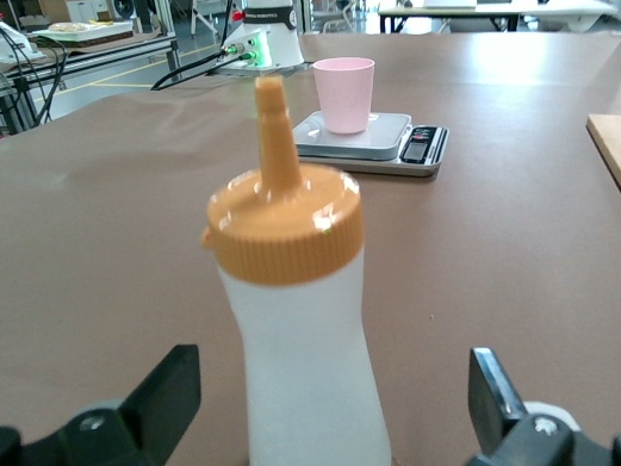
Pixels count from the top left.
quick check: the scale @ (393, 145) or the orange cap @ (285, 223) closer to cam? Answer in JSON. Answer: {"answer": "orange cap"}
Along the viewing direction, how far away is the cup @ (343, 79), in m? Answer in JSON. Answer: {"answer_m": 0.54}
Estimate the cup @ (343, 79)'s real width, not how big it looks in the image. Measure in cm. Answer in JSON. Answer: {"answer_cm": 6}
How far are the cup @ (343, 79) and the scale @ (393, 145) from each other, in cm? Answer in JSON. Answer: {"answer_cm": 10}
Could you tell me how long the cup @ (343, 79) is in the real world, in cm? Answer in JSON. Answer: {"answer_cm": 9}
